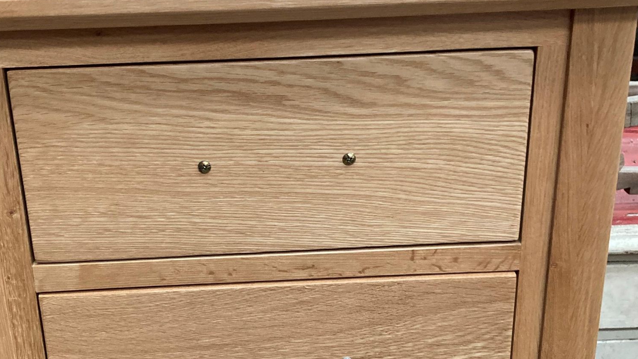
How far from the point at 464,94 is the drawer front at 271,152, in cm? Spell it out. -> Thirteen centimetres.
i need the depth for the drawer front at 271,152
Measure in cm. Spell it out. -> Seventy-nine centimetres.
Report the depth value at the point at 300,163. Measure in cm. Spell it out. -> Seventy-nine centimetres.
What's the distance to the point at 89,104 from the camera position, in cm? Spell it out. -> Seventy-seven centimetres.
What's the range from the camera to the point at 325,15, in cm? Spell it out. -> Seventy-four centimetres.
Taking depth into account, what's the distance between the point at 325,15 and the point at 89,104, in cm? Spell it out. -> Sixteen centimetres.
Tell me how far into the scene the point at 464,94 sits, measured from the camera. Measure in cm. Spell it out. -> Seventy-eight centimetres.
